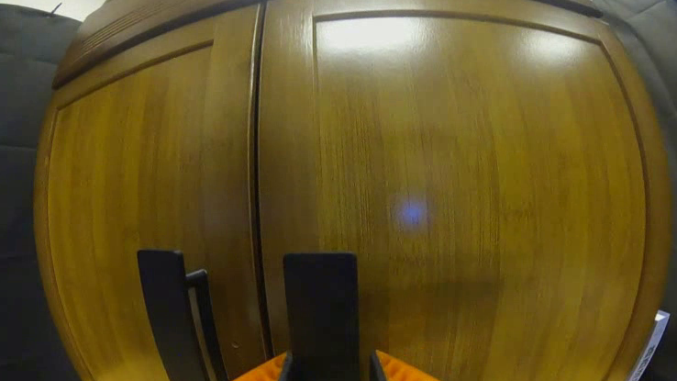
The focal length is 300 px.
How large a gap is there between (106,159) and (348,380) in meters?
0.243

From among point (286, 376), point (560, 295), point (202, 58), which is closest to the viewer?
point (286, 376)

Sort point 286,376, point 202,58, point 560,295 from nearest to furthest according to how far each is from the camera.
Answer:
1. point 286,376
2. point 560,295
3. point 202,58

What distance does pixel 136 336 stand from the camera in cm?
16.9

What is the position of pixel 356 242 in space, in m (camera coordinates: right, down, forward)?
(0.010, 0.032, 0.155)

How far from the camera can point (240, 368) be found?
5.99 inches

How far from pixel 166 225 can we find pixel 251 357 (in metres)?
0.113

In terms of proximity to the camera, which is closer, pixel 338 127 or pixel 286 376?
pixel 286 376

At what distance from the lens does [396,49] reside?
16.1 centimetres

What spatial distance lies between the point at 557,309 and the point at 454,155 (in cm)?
13.1

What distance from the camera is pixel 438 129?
15.5 cm

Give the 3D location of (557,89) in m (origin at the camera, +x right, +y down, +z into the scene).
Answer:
(0.145, -0.082, 0.147)

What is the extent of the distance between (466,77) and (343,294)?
0.154 meters

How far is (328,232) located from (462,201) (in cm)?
7.6

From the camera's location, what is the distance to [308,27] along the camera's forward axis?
0.170 m

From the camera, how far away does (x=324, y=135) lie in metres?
0.162

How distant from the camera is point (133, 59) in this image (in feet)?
0.621

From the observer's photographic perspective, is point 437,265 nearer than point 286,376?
No

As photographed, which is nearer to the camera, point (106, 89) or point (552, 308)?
point (552, 308)

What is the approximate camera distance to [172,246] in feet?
0.558

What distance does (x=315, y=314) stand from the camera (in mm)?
117

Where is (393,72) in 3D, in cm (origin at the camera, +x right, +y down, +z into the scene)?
(3.3, -7.9, 16.0)

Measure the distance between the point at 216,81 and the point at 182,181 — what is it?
0.258 feet
